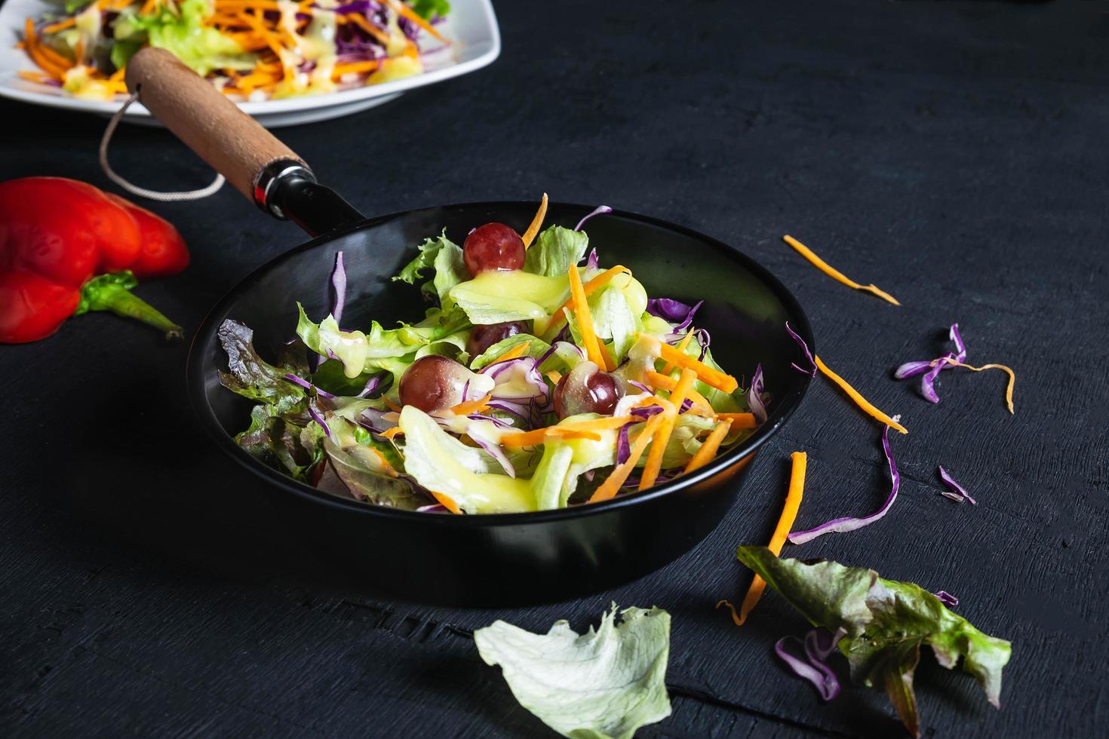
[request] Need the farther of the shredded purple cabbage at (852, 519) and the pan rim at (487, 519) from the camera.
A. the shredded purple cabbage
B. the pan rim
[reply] A
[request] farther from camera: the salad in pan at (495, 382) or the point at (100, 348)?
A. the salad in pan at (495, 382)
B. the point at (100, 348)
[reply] B
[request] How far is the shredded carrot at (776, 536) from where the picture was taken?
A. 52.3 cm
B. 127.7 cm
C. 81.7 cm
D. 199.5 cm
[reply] A
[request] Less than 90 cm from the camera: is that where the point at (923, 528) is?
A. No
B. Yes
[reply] B
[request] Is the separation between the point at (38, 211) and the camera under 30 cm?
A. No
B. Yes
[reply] A
